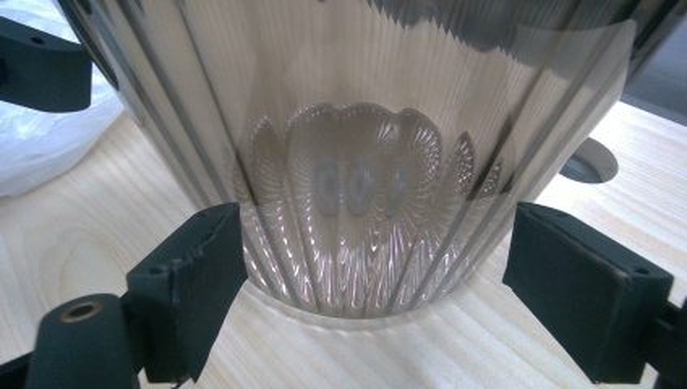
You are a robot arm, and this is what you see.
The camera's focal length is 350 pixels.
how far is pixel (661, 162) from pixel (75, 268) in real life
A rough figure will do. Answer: 36 cm
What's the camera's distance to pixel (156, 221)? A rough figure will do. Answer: 20 cm
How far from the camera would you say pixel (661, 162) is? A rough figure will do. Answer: 23 cm
